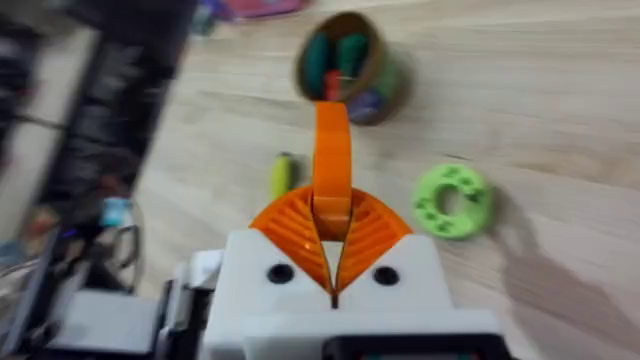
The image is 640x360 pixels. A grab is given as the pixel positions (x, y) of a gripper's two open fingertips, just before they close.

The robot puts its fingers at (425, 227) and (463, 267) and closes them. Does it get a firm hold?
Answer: No

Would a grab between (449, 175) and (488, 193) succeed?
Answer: No

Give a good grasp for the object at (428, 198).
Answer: [[455, 201], [482, 166]]

